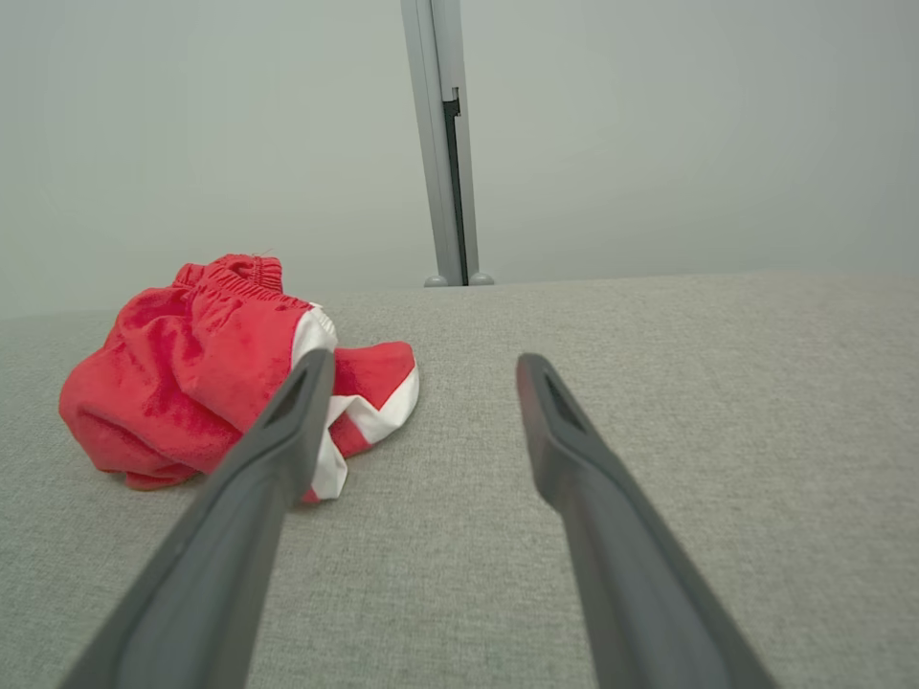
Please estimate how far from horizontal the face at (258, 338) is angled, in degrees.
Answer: 22 degrees
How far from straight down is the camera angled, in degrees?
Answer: 57 degrees
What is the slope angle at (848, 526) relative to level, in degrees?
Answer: 0 degrees
